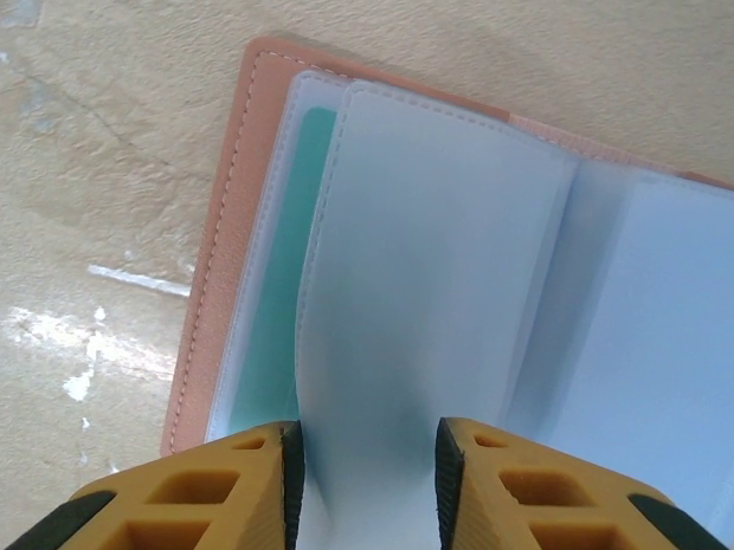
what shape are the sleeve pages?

they're rectangular with rounded corners.

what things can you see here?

there's an open brown card holder with clear sleeves, a green card inside it, a worn beige surface and two orange and black gripper fingers.

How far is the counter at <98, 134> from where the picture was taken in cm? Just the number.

10.3

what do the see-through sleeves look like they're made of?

clear, frosted plastic

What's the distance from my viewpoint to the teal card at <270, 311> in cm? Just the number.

10.9

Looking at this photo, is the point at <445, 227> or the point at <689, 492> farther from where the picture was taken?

point at <689, 492>

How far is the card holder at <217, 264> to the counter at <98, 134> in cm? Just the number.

3.8

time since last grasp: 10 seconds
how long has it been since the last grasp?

it's been 10 seconds since the last grasp.

